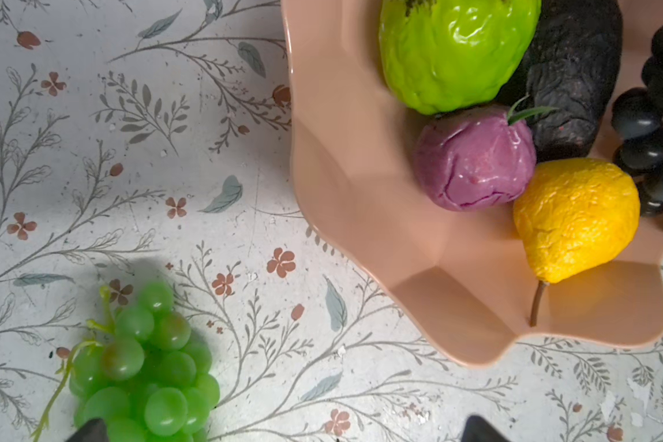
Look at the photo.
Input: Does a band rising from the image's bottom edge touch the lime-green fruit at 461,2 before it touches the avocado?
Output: no
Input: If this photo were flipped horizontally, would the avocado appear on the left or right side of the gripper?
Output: left
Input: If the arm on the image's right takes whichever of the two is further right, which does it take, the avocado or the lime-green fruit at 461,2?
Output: the avocado
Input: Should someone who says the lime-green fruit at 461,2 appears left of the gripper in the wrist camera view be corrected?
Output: yes
